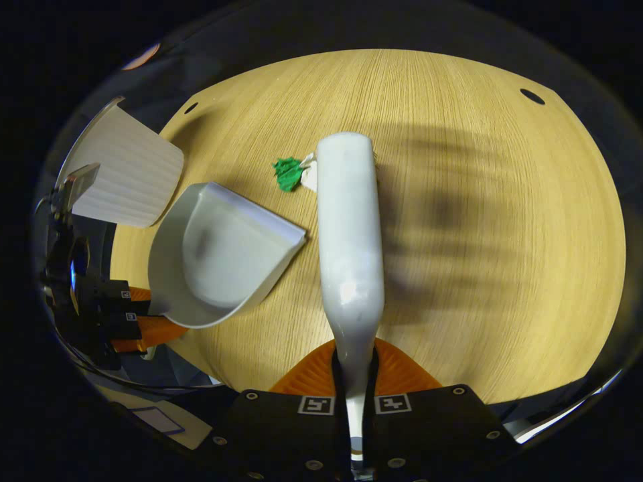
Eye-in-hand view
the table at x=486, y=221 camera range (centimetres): 14.5
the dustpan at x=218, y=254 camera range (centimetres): 23.3
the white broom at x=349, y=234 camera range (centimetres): 10.0
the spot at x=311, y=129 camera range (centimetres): 21.7
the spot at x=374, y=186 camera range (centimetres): 10.6
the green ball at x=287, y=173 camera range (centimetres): 19.4
